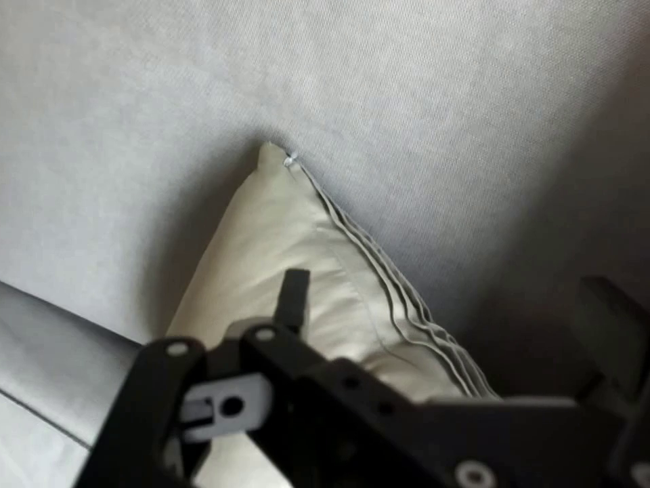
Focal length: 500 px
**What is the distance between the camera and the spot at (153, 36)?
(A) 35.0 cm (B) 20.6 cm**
(A) 35.0 cm

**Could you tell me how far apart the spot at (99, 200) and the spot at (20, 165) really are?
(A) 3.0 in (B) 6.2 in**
(A) 3.0 in

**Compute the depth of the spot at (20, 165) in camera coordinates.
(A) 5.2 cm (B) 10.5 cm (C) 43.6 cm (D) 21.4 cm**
(C) 43.6 cm

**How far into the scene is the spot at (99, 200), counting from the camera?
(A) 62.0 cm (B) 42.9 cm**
(B) 42.9 cm

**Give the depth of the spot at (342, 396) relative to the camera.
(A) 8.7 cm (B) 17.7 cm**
(A) 8.7 cm

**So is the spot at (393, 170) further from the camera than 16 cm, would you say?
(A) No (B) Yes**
(B) Yes

